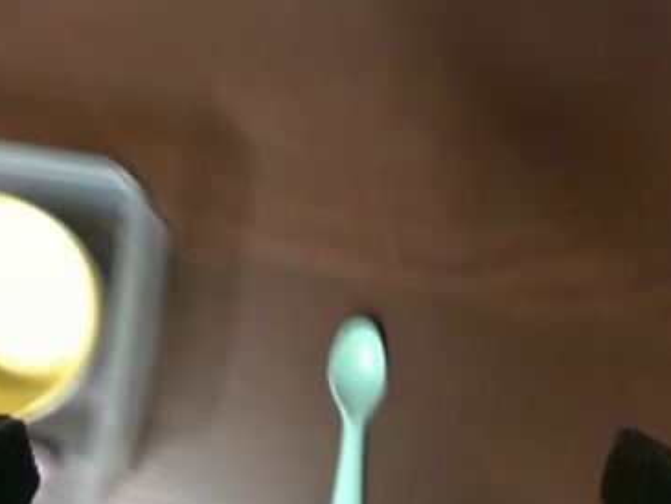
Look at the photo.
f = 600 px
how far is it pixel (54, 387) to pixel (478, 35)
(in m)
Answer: 0.325 meters
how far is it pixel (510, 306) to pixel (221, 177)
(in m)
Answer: 0.193 meters
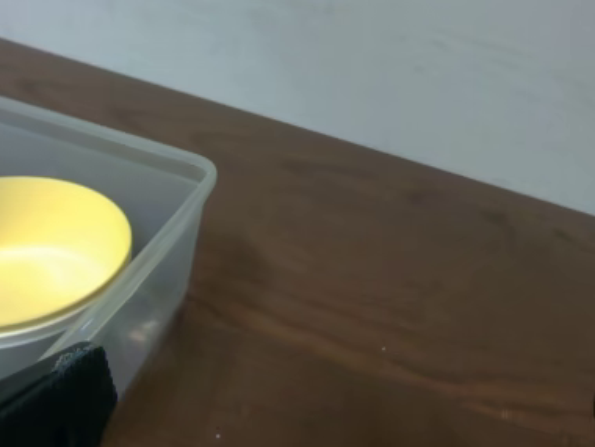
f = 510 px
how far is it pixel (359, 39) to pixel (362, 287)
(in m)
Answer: 0.291 meters
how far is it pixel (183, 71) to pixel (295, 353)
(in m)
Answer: 0.422 meters
